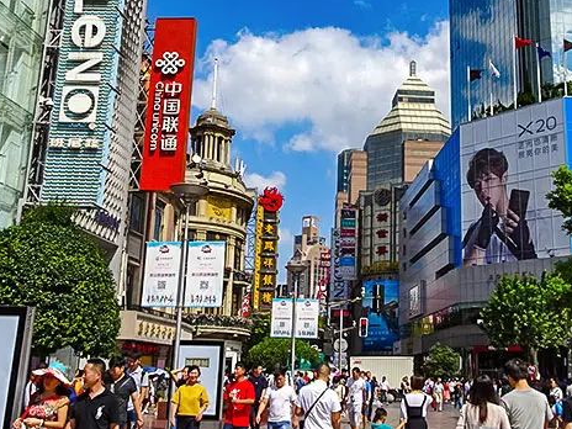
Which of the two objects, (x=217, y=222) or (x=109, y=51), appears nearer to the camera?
(x=109, y=51)

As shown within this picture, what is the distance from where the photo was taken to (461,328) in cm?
6601

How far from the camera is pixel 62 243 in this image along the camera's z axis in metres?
22.5

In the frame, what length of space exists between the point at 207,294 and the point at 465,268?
46.1 metres

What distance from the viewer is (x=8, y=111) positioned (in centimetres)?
2841

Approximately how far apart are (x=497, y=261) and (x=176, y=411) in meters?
53.6

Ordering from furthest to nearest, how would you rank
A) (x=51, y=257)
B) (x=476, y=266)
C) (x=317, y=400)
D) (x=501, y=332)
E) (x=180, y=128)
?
(x=476, y=266) > (x=501, y=332) > (x=180, y=128) > (x=51, y=257) > (x=317, y=400)

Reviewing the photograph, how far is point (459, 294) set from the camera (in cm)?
6581

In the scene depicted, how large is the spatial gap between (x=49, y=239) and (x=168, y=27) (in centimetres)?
1678

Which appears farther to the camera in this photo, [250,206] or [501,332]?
[250,206]

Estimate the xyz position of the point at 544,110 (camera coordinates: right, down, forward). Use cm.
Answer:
(2144, -864, 6033)

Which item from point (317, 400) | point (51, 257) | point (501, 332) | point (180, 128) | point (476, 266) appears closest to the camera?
point (317, 400)

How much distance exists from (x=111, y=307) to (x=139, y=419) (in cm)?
1105

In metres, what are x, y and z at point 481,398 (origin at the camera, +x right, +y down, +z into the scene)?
(1.90, 1.79, 7.18)

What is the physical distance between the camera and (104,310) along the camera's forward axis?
23.4 metres

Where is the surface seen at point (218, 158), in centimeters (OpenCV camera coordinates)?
(-668, -566, 7568)

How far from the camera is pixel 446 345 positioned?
70.0 m

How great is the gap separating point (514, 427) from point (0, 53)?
26069 millimetres

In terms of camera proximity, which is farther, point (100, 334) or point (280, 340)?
point (280, 340)

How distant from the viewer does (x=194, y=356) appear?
2145 centimetres

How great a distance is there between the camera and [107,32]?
100 feet

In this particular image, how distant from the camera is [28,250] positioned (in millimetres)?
21783

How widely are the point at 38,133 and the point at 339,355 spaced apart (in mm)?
22157
